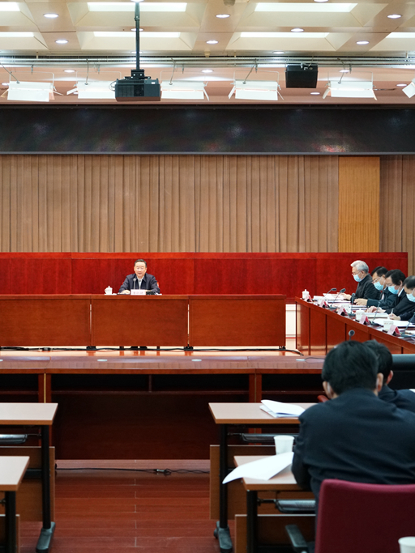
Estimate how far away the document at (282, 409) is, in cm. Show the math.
Edge pixels: (260, 406), (302, 412)
True span ≈ 22.5 cm
Span in the image = √((302 − 260)² + (412 − 406)²) = 42 px
Focal length ≈ 1170 px
Depth = focal length × true span ÷ span in the image = 1170 × 22.5 ÷ 42 = 626.8 cm
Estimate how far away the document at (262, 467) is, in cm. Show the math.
Edge pixels: (225, 476), (291, 463)
True span ≈ 25.3 cm
Span in the image = √((291 − 225)² + (476 − 463)²) = 67 px
Depth = focal length × true span ÷ span in the image = 1170 × 25.3 ÷ 67 = 441.8 cm
